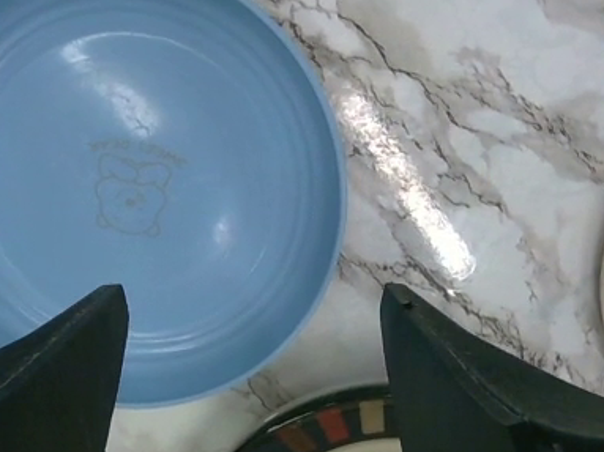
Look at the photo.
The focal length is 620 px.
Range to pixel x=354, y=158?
about 0.298 meters
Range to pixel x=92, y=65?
about 0.268 meters
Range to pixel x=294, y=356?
about 0.324 meters
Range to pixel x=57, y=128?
about 0.274 meters
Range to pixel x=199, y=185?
about 0.282 meters
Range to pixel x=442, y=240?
about 0.312 meters
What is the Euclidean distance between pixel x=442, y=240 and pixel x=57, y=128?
about 0.191 meters
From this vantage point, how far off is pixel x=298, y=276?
about 0.283 meters
